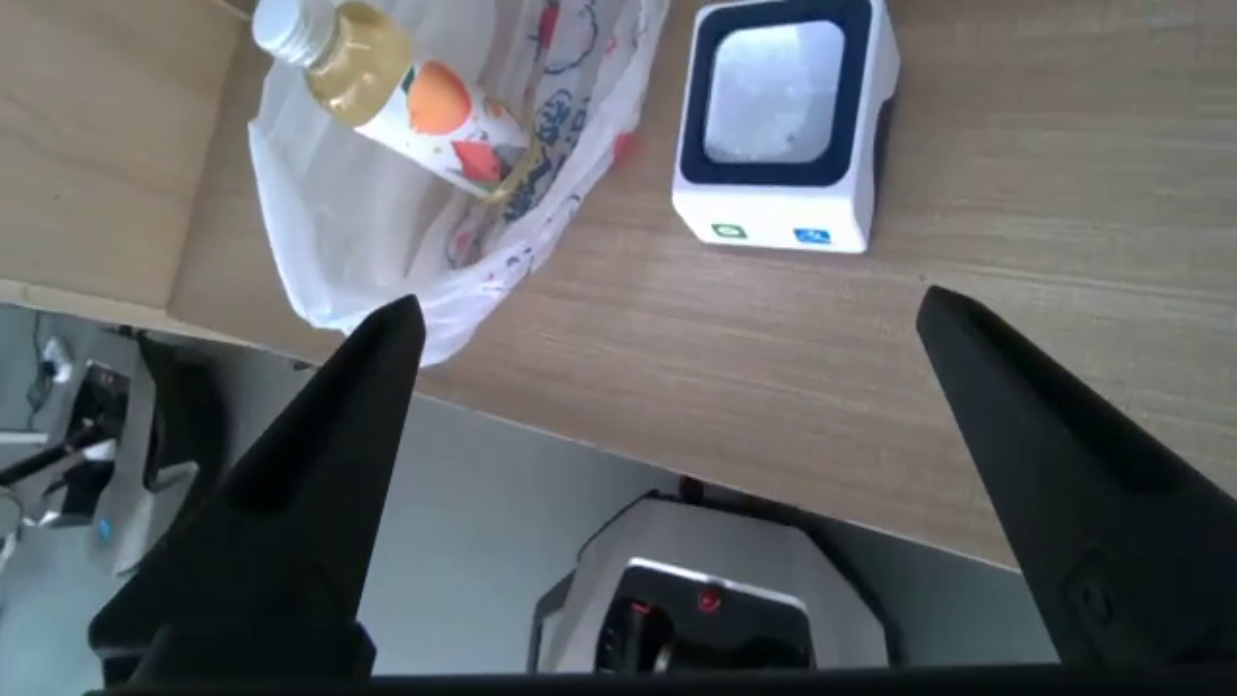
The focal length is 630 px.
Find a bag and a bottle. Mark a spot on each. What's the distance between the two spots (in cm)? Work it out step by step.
Bag: pixel (379, 232), depth ≈ 45.8 cm
Bottle: pixel (389, 93), depth ≈ 34.1 cm
Difference in the image plane ≈ 7.4 cm
Depth difference = 45.8 − 34.1 = 11.7 cm
Straight-line distance = √(difference in the image plane² + depth difference²) = √(7.4² + 11.7²) = 13.8 cm
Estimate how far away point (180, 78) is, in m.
0.633
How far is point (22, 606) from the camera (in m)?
2.125
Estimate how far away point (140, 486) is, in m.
1.598
